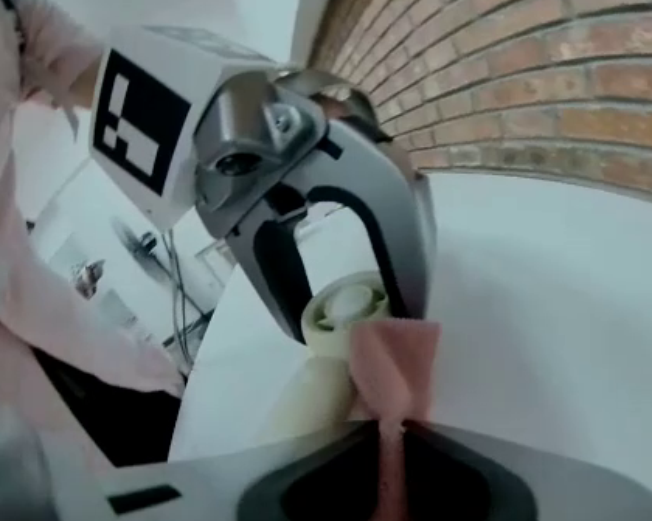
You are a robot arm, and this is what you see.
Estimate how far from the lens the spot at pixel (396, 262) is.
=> 4.2 in.
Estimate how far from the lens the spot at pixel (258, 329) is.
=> 10.7 in.
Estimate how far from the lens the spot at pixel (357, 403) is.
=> 4.3 in.
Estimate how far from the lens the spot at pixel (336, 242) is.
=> 16.2 in.
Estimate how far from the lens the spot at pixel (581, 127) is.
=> 7.5 in.
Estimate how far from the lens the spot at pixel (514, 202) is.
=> 10.5 in.
